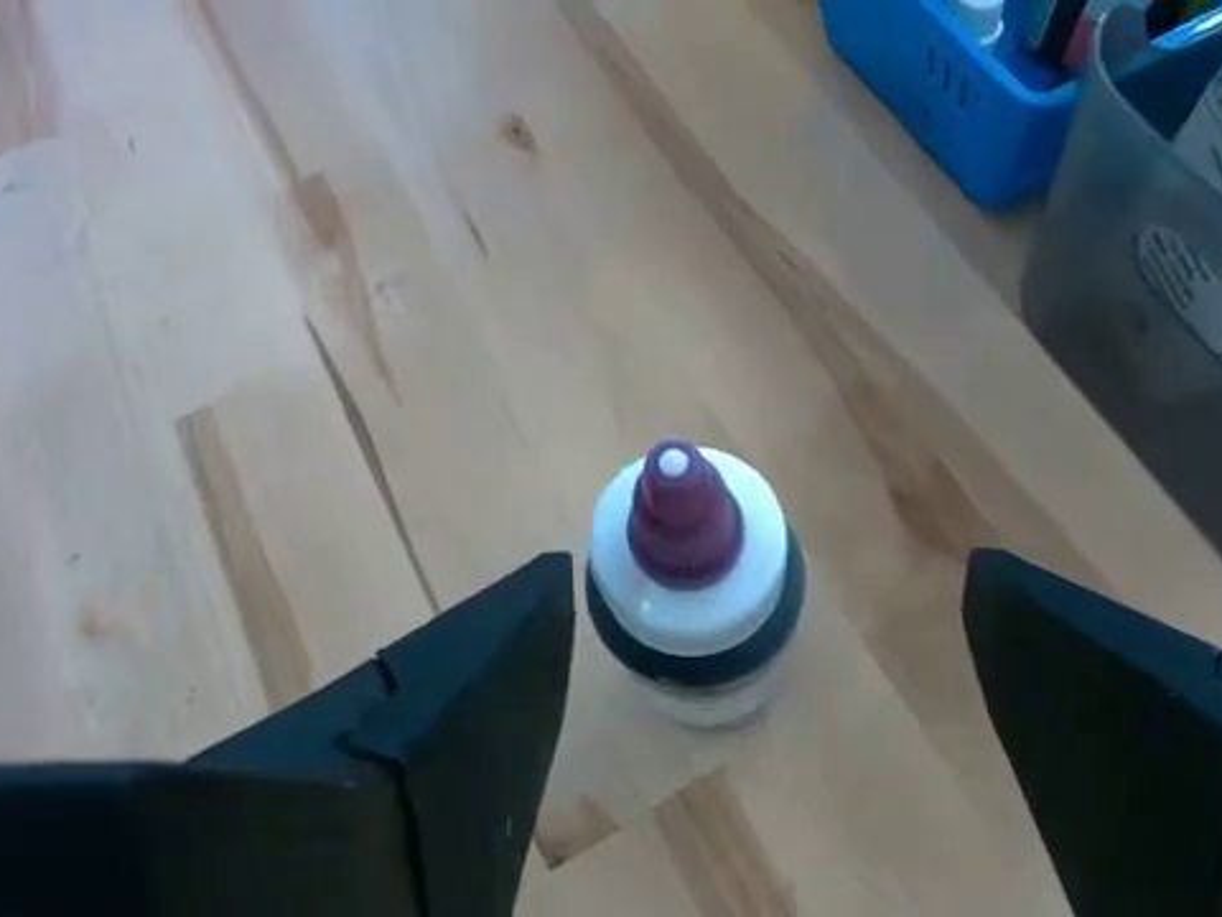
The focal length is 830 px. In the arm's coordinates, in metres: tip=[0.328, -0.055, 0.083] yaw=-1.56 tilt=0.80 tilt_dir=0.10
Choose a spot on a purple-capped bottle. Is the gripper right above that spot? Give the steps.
Purple-capped bottle: at (696, 571)
Spot straight below the gripper: (789, 603)
Offset right in the image ≈ -0.011 m
Offset up in the image ≈ 0.001 m
Image right, in the arm's axes = (cos(yaw), sin(yaw)) = (cos(-1.56), sin(-1.56)) = (0.011, -1.000)
Image up, in the arm's axes = (-sin(yaw), cos(yaw)) = (1.000, 0.011)
Move = offset right · image right + offset up · image up = -0.011 · (0.011, -1.000) + 0.001 · (1.000, 0.011) = (0.001, 0.011) m
Goal = tip + move = (0.328, -0.055) + (0.001, 0.011) = (0.329, -0.044) m
Distance to move = √(0.001² + 0.011²) = 0.011 m
Lined up (within 0.02 m)? 0.011 < 0.02, so yes
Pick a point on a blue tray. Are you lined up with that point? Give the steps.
Blue tray: at (978, 100)
Spot straight below the gripper: (789, 603)
Offset right in the image ≈ 0.054 m
Offset up in the image ≈ 0.141 m
Image right, in the arm's axes = (cos(yaw), sin(yaw)) = (cos(-1.56), sin(-1.56)) = (0.011, -1.000)
Image up, in the arm's axes = (-sin(yaw), cos(yaw)) = (1.000, 0.011)
Move = offset right · image right + offset up · image up = 0.054 · (0.011, -1.000) + 0.141 · (1.000, 0.011) = (0.142, -0.052) m
Goal = tip + move = (0.328, -0.055) + (0.142, -0.052) = (0.470, -0.107) m
Distance to move = √(0.142² + (-0.052)²) = 0.151 m
Lined up (within 0.02 m)? 0.151 ≥ 0.02, so no
